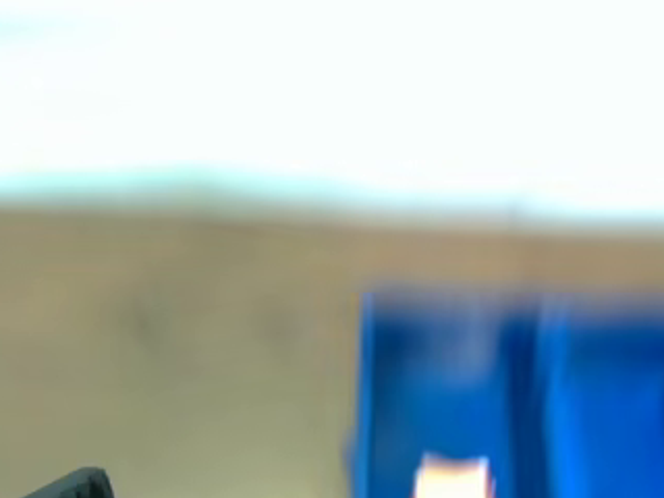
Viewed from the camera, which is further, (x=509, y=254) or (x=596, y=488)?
(x=509, y=254)

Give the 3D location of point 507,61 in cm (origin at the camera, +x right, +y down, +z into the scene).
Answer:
(11.1, -11.8, 41.5)

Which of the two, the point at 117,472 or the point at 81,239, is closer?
the point at 117,472

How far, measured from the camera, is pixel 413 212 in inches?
19.40

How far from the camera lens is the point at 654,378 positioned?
0.39 metres

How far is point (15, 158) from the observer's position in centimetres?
52.4

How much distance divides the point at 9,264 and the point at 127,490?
7.21 inches

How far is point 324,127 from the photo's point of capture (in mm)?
467

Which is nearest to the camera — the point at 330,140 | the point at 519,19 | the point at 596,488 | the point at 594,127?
the point at 596,488

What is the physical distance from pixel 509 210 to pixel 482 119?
80 millimetres

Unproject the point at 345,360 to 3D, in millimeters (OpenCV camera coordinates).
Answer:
(10, 71, 430)

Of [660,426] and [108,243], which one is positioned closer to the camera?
[660,426]

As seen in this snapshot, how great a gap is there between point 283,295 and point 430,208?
0.13m

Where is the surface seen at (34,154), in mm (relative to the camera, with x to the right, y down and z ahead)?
(-212, -68, 524)

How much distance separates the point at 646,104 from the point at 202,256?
317mm

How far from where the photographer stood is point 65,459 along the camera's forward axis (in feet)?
1.32

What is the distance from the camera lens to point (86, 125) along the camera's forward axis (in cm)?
53.0

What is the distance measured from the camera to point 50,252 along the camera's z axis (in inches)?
19.10

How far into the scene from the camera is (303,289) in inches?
18.12

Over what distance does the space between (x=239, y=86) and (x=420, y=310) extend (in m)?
0.20

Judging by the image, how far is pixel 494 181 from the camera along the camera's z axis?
0.50 m

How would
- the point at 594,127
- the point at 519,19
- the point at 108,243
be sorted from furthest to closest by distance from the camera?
the point at 108,243 → the point at 594,127 → the point at 519,19

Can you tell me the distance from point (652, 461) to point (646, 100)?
23.1 cm
